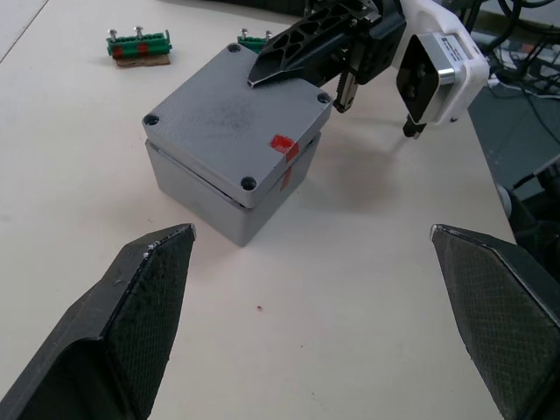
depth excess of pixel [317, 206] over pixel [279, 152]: 0.070 m
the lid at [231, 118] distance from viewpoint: 0.179 m
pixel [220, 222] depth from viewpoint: 0.205 m
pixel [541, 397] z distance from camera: 0.061 m
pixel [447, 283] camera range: 0.095 m
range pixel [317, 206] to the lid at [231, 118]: 0.093 m
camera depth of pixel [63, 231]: 0.208 m
